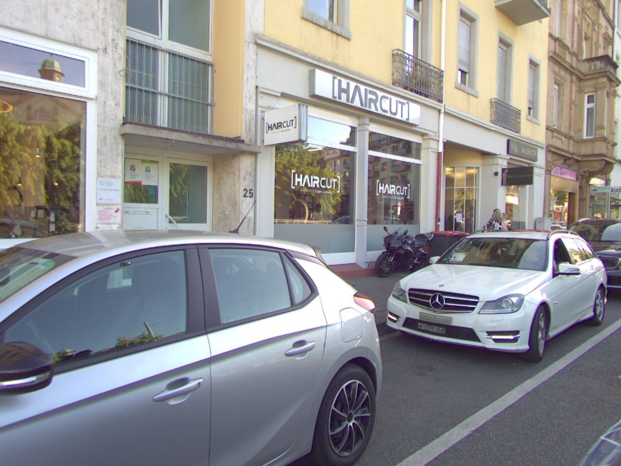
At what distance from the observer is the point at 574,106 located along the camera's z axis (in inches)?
851

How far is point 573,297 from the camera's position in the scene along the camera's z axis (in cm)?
599

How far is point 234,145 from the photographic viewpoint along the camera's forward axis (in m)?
7.19

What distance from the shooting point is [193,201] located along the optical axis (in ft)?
28.3

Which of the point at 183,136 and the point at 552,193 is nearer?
the point at 183,136

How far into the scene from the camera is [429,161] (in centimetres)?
1242

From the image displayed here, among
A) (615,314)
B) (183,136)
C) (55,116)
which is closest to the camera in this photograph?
(183,136)

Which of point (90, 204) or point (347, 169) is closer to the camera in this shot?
point (90, 204)

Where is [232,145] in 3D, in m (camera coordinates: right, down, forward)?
(-1.32, -1.41, 7.17)

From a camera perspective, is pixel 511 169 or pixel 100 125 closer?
pixel 100 125

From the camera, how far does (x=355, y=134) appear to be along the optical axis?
10.4 metres

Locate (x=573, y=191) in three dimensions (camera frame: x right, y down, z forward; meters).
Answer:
(12.76, -1.97, 22.75)

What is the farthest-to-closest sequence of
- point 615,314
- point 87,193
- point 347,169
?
point 347,169
point 615,314
point 87,193

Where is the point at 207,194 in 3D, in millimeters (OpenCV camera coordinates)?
(-1939, -701, 8008)

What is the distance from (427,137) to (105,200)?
30.2 feet

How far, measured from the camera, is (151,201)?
7219mm

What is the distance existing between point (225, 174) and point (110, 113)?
2.49 meters

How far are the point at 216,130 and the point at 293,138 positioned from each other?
5.34ft

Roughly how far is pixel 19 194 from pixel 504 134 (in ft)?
49.2

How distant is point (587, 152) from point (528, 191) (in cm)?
601

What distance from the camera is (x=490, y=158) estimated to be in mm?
16046

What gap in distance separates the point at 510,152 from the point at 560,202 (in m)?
5.95

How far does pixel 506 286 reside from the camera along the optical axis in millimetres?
5138
